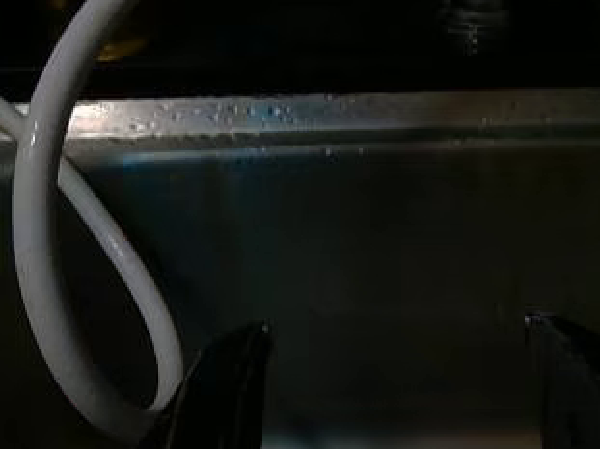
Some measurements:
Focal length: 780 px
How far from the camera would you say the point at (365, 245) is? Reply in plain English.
37.0 centimeters, roughly.
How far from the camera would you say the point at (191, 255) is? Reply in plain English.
37.6 centimeters, roughly.
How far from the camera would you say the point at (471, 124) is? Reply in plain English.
35.2 centimeters, roughly.
